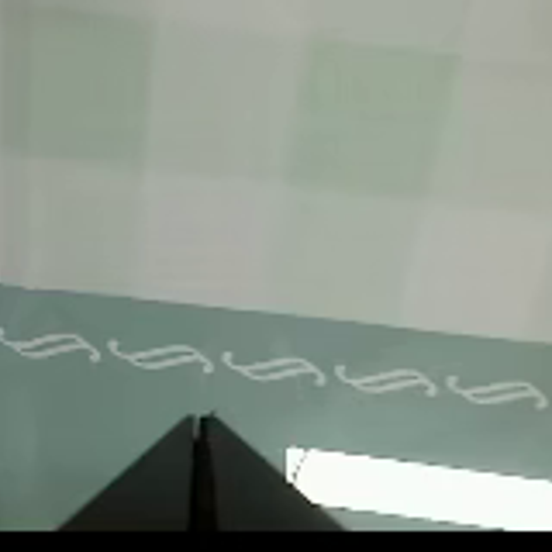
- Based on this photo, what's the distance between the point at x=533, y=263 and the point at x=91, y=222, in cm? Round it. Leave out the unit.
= 13
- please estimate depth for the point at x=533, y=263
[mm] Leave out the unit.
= 252
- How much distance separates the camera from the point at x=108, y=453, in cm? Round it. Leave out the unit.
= 27
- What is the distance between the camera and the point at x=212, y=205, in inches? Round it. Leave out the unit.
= 9
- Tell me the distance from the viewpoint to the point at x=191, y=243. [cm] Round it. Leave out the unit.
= 24
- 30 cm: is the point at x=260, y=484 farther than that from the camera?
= no
